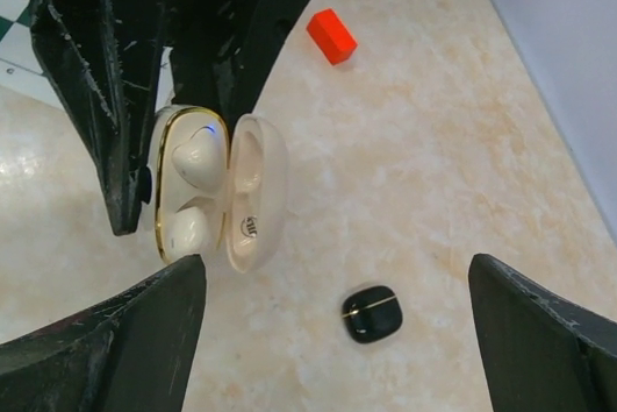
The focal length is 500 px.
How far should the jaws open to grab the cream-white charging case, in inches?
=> 1.7 inches
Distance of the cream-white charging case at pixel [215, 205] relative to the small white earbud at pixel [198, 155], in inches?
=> 0.7 inches
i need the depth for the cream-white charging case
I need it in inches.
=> 6.4 inches
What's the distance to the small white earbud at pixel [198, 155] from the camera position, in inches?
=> 6.0 inches
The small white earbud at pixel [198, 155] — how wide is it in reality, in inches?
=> 0.6 inches
